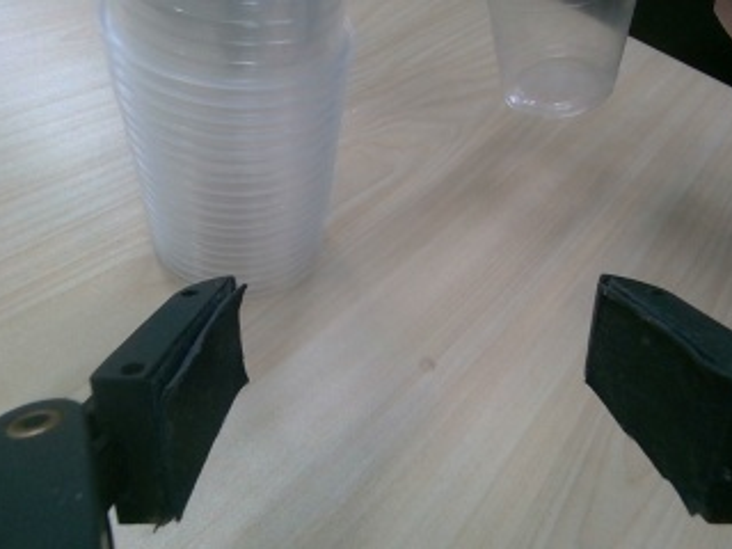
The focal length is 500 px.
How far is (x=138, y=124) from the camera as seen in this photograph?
0.141 m

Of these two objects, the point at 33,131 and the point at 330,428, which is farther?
the point at 33,131

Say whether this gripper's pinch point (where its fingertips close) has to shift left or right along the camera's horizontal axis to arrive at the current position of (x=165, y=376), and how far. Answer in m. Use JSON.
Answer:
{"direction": "left", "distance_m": 0.037}

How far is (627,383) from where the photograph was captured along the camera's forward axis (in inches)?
3.36

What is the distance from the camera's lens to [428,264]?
22.3 cm

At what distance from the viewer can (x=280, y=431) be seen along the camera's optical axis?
0.165m

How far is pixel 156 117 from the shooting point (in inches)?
5.33

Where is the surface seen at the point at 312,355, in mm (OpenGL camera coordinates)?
(-20, -30, -184)

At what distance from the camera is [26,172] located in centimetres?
21.3

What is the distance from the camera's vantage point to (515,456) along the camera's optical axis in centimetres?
17.4

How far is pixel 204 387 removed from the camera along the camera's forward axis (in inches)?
3.13

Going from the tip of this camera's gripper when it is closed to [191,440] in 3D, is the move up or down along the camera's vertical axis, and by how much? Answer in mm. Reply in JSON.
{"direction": "down", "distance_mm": 18}

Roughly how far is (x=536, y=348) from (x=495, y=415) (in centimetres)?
3.8

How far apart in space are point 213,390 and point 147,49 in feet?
0.292

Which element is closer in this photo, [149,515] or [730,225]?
[149,515]

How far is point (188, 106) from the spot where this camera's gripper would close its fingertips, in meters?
0.078

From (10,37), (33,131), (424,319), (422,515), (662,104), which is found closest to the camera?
(422,515)

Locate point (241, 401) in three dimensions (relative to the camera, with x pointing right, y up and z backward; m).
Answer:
(-0.042, -0.043, -0.169)

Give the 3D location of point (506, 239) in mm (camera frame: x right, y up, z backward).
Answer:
(69, 17, -242)

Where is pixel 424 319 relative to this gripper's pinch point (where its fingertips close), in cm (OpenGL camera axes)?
(1.4, -1.1, -9.0)

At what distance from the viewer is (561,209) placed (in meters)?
0.264

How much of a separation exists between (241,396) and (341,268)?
6.9 cm

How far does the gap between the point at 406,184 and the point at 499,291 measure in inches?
2.93

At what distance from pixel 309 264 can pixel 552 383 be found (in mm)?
108

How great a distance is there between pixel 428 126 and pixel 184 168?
0.177 meters

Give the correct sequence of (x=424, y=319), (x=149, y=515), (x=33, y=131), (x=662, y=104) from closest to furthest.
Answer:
(x=149, y=515) < (x=424, y=319) < (x=33, y=131) < (x=662, y=104)
